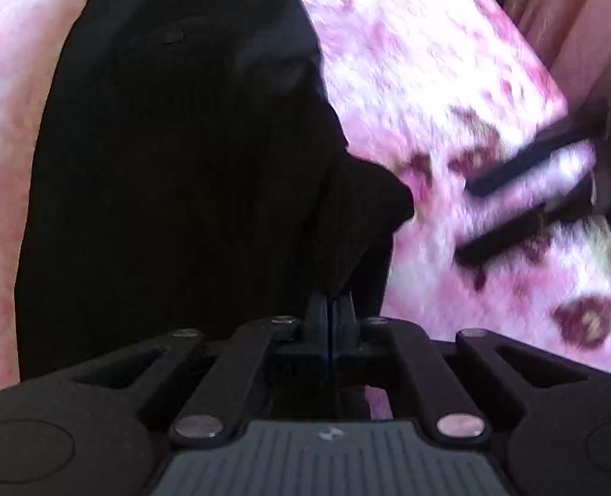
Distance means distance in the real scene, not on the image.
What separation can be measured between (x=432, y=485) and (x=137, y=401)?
49mm

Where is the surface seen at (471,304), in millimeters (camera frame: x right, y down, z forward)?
(104, 37, 266)

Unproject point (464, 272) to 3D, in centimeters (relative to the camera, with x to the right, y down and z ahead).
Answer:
(10.2, 1.7, 27.5)

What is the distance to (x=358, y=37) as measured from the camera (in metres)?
0.361

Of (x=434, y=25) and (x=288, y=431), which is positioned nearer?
(x=288, y=431)

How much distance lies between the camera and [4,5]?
43.6 cm

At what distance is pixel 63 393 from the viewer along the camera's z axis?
0.228 ft

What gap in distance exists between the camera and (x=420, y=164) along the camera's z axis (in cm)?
30.8

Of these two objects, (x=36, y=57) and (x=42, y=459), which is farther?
(x=36, y=57)

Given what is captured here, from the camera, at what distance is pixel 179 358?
88mm

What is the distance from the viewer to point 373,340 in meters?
0.107

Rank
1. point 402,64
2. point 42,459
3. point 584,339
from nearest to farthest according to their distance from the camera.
point 42,459 < point 584,339 < point 402,64

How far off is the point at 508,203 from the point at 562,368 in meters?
0.241

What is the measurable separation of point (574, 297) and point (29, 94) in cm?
50.7

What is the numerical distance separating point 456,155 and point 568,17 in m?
0.769

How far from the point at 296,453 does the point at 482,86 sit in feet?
1.161

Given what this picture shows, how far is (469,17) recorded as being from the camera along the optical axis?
370 millimetres

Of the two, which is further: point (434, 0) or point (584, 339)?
point (434, 0)

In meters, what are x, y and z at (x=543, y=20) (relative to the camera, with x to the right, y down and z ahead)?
(0.527, -0.499, 0.792)

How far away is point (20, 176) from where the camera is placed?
32.9cm

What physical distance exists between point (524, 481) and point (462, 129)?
311 millimetres

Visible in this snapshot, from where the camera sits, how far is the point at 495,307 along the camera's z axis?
265mm

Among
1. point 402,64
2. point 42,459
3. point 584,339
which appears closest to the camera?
point 42,459
